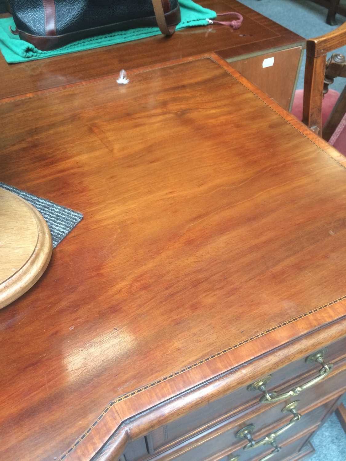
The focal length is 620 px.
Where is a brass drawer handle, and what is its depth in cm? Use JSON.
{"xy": [299, 388], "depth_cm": 83.8}
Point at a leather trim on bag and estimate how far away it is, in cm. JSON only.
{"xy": [94, 31], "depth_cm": 115.5}
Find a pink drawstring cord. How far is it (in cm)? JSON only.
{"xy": [228, 23], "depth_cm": 124.4}
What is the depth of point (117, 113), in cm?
95.9
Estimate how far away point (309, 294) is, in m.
0.759
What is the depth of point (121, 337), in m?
0.734
